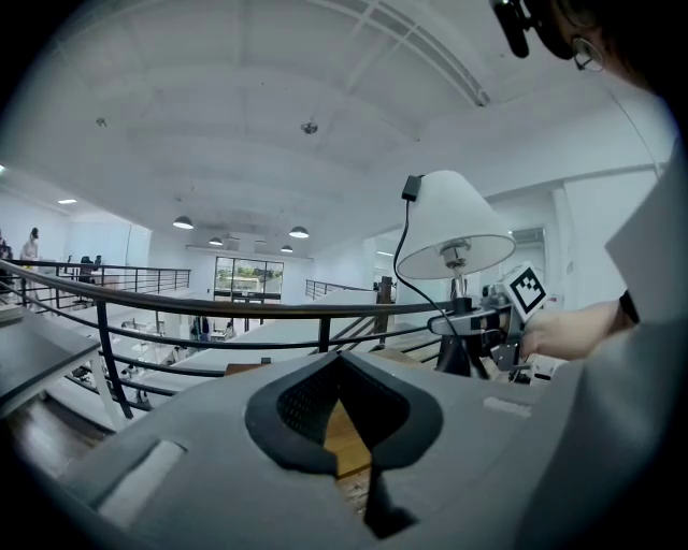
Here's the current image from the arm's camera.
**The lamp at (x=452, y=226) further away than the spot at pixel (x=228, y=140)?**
No.

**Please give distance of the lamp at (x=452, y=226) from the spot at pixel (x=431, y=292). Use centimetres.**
Around 430.5 centimetres.

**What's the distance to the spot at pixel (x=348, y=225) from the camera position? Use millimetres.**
Around 4097 millimetres.

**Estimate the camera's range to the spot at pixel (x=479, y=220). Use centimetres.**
Around 18.0 centimetres.

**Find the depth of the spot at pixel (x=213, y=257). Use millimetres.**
Around 5952 millimetres.

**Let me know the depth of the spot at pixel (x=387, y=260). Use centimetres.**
Around 483.2 centimetres.

